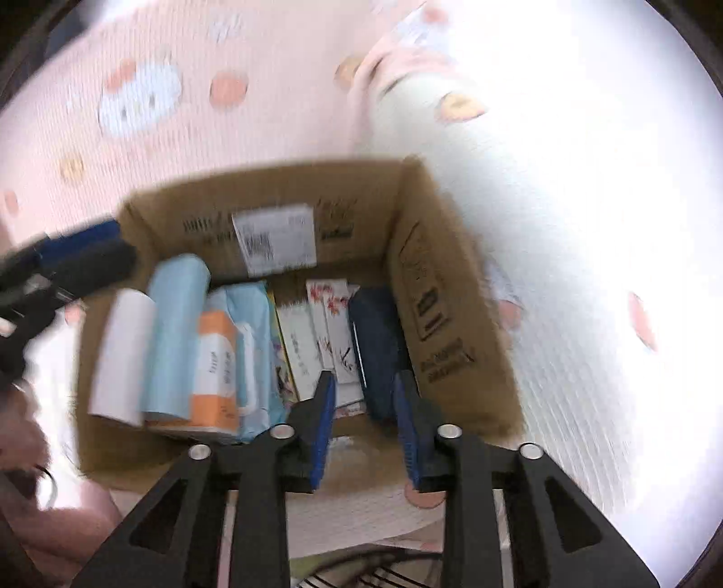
Between the spot at (220,421) and the spot at (302,187), how far is it? I need it in centimeters. Just the number.
=> 22.4
Estimate the camera's range to the box at (406,212). I need it in centimeters. Just the number.
=> 27.4
distance from camera to the spot at (329,122)? I need it in centimeters. Just the number.
=> 38.9
From this vantage point, how far off is the spot at (220,421)? I need it in centimeters. Just the number.
=> 20.2
I need the depth offset of the spot at (409,284) relative to the spot at (546,423), please. I need it in centimeters. Just the number.
=> 8.8
How far into the scene is the spot at (492,194), counting from the camera? I need it in centimeters. Just the number.
=> 21.3
